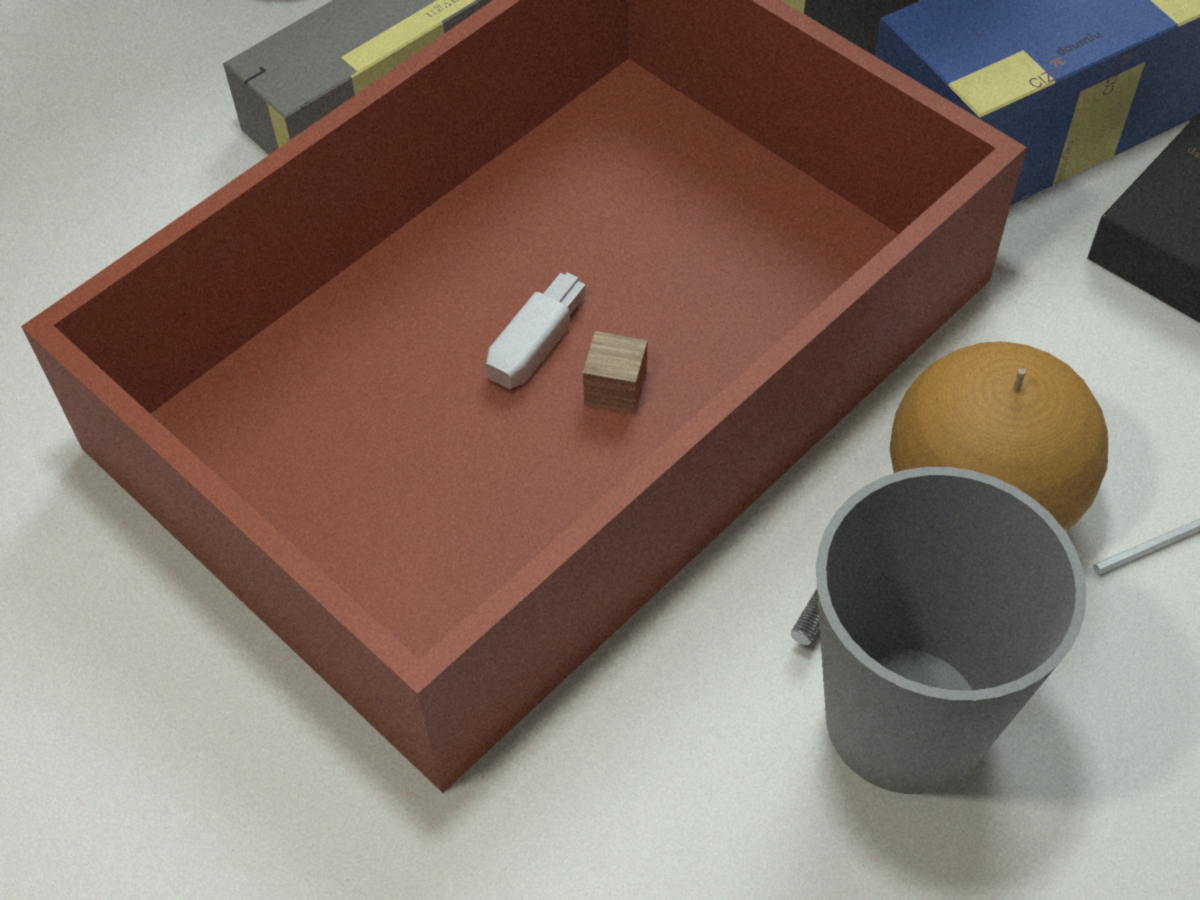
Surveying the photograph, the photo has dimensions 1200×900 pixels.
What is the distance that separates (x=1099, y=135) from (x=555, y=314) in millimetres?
239

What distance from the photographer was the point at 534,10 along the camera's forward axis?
66.1 cm

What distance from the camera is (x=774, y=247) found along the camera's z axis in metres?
0.670

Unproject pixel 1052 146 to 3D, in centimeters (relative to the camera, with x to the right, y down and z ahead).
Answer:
(18.2, -12.2, 66.5)

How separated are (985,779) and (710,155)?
0.292 m

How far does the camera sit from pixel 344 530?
598mm

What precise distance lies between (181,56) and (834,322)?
0.353m

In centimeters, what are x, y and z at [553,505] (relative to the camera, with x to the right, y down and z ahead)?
(-1.7, 2.0, 60.2)

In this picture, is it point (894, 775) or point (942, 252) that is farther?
point (942, 252)

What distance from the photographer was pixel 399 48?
68.7 centimetres

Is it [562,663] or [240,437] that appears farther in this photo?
[240,437]

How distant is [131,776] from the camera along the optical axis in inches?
21.63

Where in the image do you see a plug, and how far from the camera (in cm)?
[534, 332], 62.9 cm

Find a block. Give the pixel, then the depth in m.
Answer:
(615,372), 0.611 m

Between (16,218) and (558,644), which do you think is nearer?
(558,644)

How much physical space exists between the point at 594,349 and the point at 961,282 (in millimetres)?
145

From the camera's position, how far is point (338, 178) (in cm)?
63.0

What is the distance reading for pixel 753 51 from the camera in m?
0.666

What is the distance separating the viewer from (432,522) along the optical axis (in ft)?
1.967
